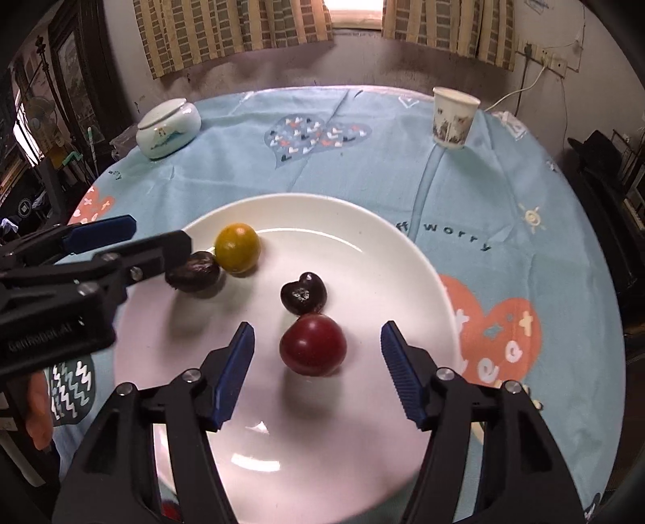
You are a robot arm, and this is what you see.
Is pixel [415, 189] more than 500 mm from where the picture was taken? No
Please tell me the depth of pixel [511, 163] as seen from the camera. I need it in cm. 27.4
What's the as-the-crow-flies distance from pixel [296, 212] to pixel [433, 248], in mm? 128
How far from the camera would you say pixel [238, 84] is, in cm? 87.0
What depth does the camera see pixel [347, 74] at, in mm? 768
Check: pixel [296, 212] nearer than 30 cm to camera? Yes
